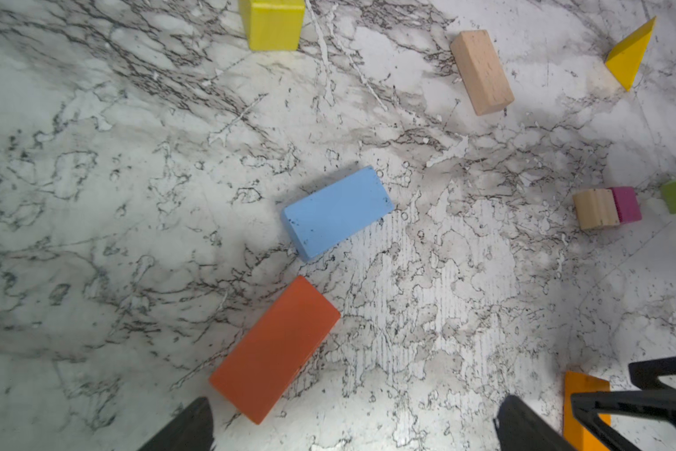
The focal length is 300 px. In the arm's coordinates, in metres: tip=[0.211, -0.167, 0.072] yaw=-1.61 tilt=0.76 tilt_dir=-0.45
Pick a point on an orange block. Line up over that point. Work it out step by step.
Orange block: at (256, 373)
Going straight down, the gripper lands at: (303, 376)
Gap right in the image ≈ -0.025 m
Gap up in the image ≈ 0.005 m
Image right, in the arm's axes = (cos(yaw), sin(yaw)) = (cos(-1.61), sin(-1.61)) = (-0.039, -0.999)
Image up, in the arm's axes = (-sin(yaw), cos(yaw)) = (0.999, -0.039)
Move = gap right · image right + gap up · image up = -0.025 · (-0.039, -0.999) + 0.005 · (0.999, -0.039) = (0.006, 0.025) m
Goal = tip + move = (0.211, -0.167) + (0.006, 0.025) = (0.217, -0.142) m
Length of the move = √(0.006² + 0.025²) = 0.026 m
Lined up already (within 0.02 m)? 0.026 ≥ 0.02, so no
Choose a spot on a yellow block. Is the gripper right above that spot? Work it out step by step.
Yellow block: at (271, 1)
Going straight down, the gripper lands at: (303, 376)
Gap right in the image ≈ -0.030 m
Gap up in the image ≈ 0.181 m
Image right, in the arm's axes = (cos(yaw), sin(yaw)) = (cos(-1.61), sin(-1.61)) = (-0.039, -0.999)
Image up, in the arm's axes = (-sin(yaw), cos(yaw)) = (0.999, -0.039)
Move = gap right · image right + gap up · image up = -0.030 · (-0.039, -0.999) + 0.181 · (0.999, -0.039) = (0.182, 0.023) m
Goal = tip + move = (0.211, -0.167) + (0.182, 0.023) = (0.393, -0.144) m
Length of the move = √(0.182² + 0.023²) = 0.183 m
Lined up (within 0.02 m)? 0.183 ≥ 0.02, so no
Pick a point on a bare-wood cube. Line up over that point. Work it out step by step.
Bare-wood cube: at (482, 72)
Going straight down, the gripper lands at: (303, 376)
Gap right in the image ≈ 0.126 m
Gap up in the image ≈ 0.198 m
Image right, in the arm's axes = (cos(yaw), sin(yaw)) = (cos(-1.61), sin(-1.61)) = (-0.039, -0.999)
Image up, in the arm's axes = (-sin(yaw), cos(yaw)) = (0.999, -0.039)
Move = gap right · image right + gap up · image up = 0.126 · (-0.039, -0.999) + 0.198 · (0.999, -0.039) = (0.193, -0.134) m
Goal = tip + move = (0.211, -0.167) + (0.193, -0.134) = (0.404, -0.301) m
Length of the move = √(0.193² + (-0.134)²) = 0.235 m
Lined up already (within 0.02 m)? 0.235 ≥ 0.02, so no
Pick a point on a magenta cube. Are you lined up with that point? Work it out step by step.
Magenta cube: at (624, 193)
Going straight down, the gripper lands at: (303, 376)
Gap right in the image ≈ 0.274 m
Gap up in the image ≈ 0.127 m
Image right, in the arm's axes = (cos(yaw), sin(yaw)) = (cos(-1.61), sin(-1.61)) = (-0.039, -0.999)
Image up, in the arm's axes = (-sin(yaw), cos(yaw)) = (0.999, -0.039)
Move = gap right · image right + gap up · image up = 0.274 · (-0.039, -0.999) + 0.127 · (0.999, -0.039) = (0.116, -0.279) m
Goal = tip + move = (0.211, -0.167) + (0.116, -0.279) = (0.327, -0.446) m
Length of the move = √(0.116² + (-0.279)²) = 0.302 m
Lined up (within 0.02 m)? 0.302 ≥ 0.02, so no
